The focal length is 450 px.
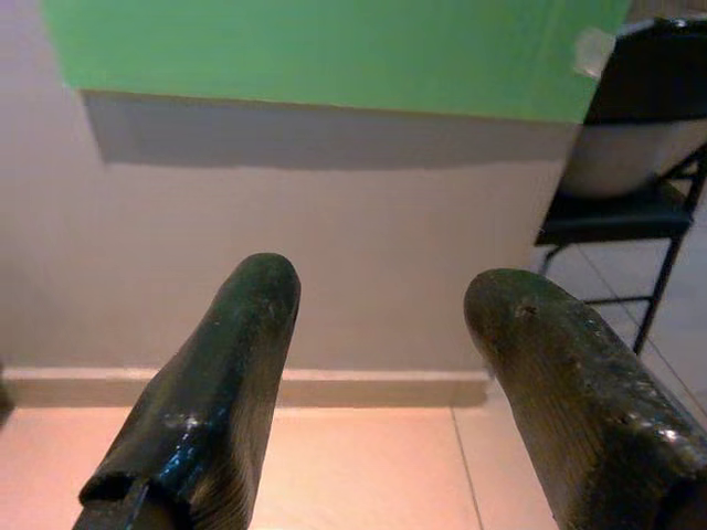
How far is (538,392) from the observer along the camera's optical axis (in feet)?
0.241

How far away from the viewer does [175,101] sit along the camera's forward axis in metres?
0.501

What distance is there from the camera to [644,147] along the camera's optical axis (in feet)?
2.569

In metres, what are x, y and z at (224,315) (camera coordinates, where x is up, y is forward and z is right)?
(-0.009, 0.071, -0.020)

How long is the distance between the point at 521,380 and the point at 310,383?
0.794 metres

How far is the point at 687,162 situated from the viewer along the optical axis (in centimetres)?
84.7

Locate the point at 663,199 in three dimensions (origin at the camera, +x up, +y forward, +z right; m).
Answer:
(0.117, 0.858, 0.602)

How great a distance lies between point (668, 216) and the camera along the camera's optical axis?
82.6 cm

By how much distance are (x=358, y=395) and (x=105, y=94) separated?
0.647m

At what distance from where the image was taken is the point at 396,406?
0.898 m

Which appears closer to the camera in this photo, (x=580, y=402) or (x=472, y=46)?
(x=580, y=402)

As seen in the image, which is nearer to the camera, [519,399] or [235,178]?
[519,399]

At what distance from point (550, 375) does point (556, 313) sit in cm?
1.1

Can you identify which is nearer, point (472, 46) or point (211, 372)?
point (211, 372)

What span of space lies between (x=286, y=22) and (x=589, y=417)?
469mm

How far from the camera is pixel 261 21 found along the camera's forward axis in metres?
0.439

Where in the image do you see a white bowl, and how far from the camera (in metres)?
(625, 154), 0.784 metres

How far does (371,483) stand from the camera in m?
0.795
